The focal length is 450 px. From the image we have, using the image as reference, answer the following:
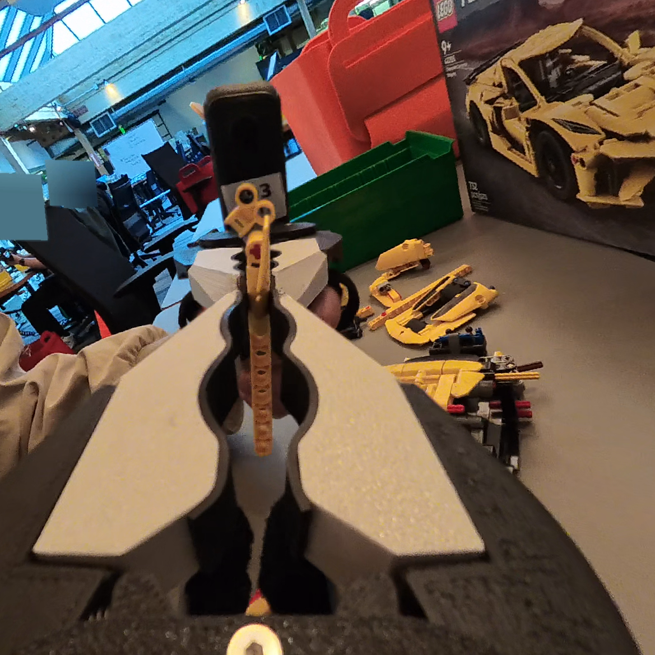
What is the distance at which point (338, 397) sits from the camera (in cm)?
9.2

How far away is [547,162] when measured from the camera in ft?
1.54

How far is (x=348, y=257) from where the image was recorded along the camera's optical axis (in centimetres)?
64.5

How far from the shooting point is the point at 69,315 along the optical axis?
3.37 m

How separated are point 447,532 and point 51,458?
0.215 feet

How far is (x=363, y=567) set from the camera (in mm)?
65

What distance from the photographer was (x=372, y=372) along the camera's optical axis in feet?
0.33

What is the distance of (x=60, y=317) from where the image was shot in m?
3.44

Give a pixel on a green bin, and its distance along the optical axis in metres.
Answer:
[377,196], 0.605 metres

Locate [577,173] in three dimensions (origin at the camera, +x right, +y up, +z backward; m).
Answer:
(0.215, 0.135, -0.443)

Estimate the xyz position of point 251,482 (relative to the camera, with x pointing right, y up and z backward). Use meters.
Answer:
(-0.064, -0.127, -0.359)

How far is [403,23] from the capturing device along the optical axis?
0.73 meters

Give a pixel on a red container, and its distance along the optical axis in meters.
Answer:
[371,80], 0.745 meters

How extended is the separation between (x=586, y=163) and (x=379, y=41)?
0.45 meters

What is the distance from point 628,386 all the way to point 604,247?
19.1 centimetres

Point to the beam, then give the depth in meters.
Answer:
[261, 389], 0.151 meters

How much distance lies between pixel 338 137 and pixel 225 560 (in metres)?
0.71
